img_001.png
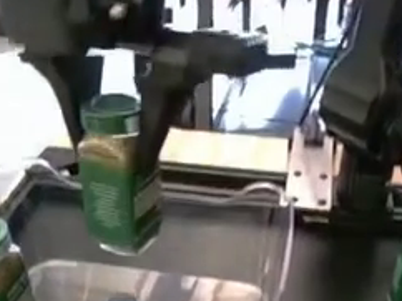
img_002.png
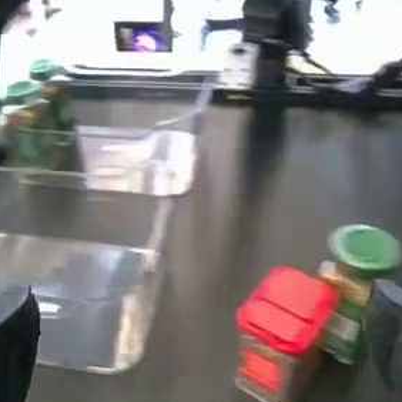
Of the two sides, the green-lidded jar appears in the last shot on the right.
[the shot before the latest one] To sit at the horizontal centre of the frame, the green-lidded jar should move right.
